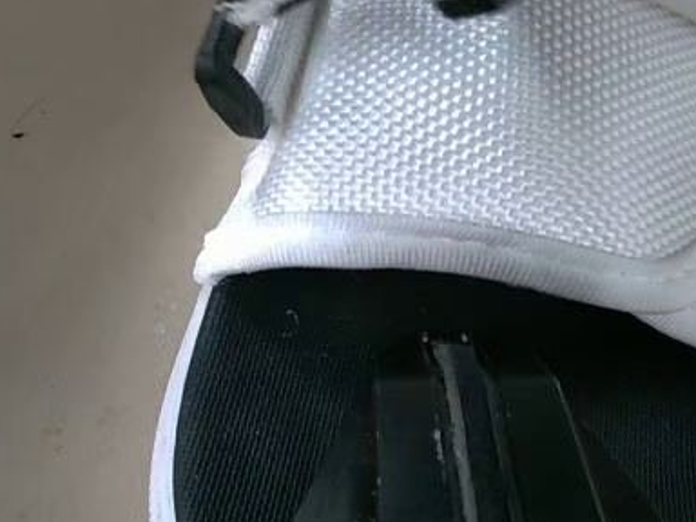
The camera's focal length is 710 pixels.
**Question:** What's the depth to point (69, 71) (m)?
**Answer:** 0.144

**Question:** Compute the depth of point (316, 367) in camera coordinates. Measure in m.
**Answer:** 0.096

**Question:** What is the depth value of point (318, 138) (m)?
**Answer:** 0.089

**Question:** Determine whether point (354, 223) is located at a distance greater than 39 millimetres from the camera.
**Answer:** yep

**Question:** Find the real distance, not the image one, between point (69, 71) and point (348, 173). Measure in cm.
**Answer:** 8.5

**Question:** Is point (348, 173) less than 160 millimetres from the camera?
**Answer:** yep

